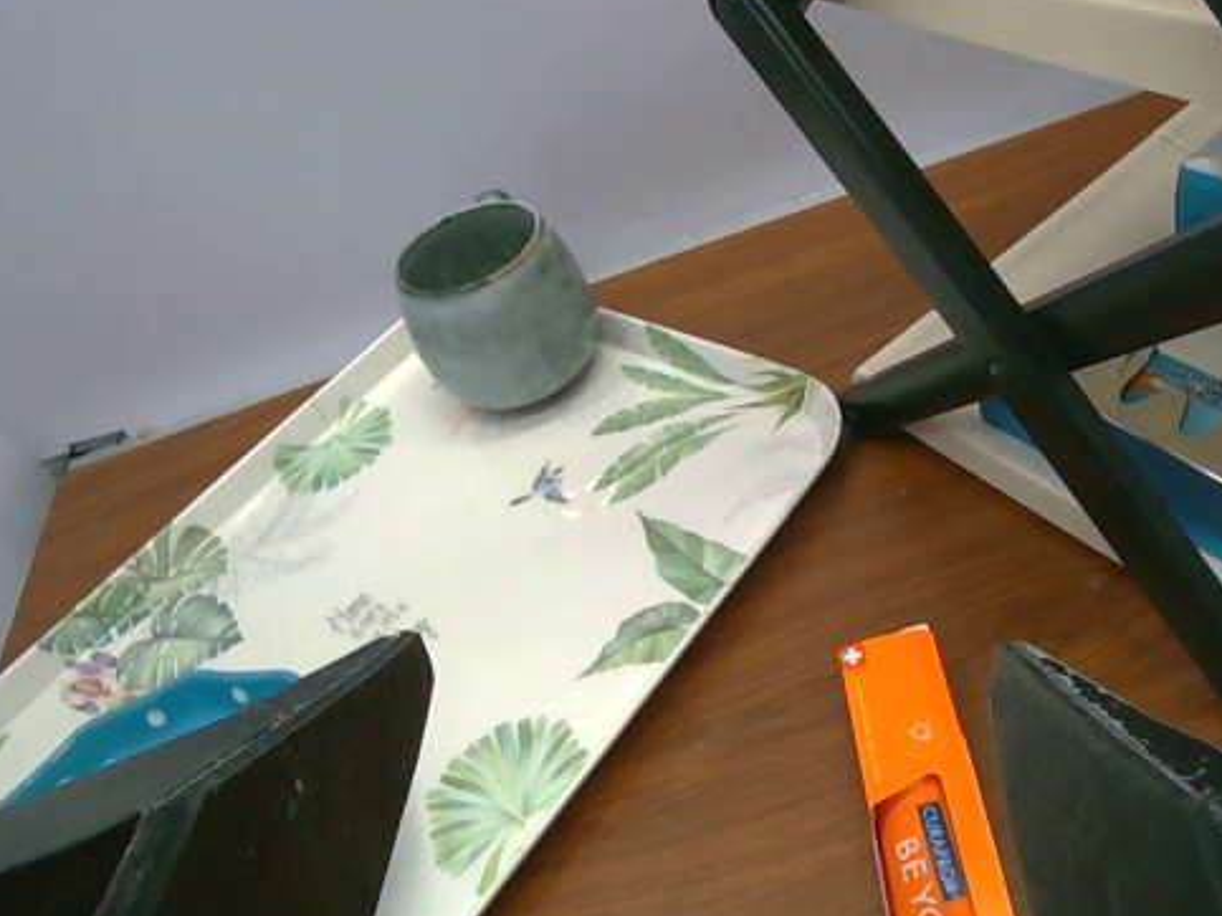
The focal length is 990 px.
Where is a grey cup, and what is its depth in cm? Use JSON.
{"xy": [499, 307], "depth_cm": 47.6}
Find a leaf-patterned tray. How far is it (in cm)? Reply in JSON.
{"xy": [560, 540], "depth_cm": 47.0}
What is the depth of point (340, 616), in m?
0.470
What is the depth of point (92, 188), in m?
0.542
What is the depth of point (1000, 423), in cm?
42.5
